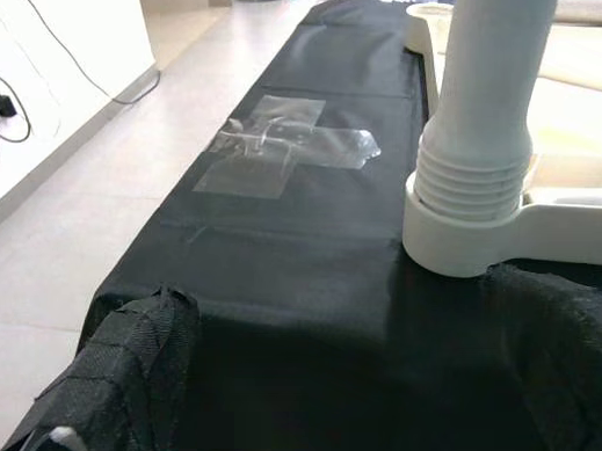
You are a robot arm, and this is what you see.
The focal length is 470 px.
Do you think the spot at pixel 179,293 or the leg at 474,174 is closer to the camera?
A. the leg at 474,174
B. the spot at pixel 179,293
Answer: B.
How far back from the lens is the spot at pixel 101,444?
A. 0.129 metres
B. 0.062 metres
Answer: B.
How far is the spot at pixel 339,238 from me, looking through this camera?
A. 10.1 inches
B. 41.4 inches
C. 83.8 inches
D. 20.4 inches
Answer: A.
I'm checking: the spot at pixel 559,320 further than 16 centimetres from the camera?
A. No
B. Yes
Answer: A.
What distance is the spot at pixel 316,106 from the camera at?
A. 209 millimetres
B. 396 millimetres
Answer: B.
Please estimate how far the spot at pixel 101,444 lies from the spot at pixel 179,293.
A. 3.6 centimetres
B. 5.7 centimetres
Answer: A.
